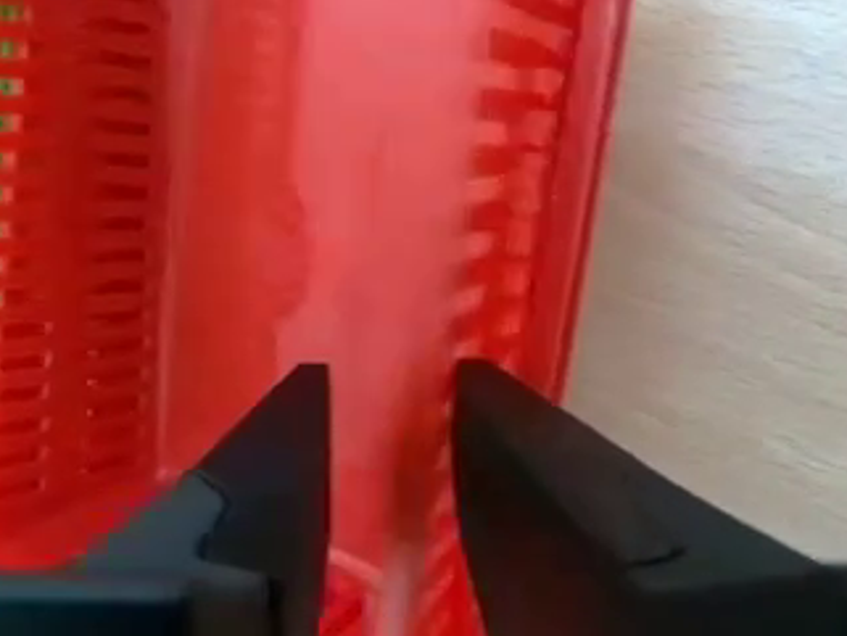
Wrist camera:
Relative to the end effector, the top red basket at pixel (193, 170) falls on the left.
The fingertips would come level with the top red basket at pixel (193, 170) after a forward move of 0.117 metres.
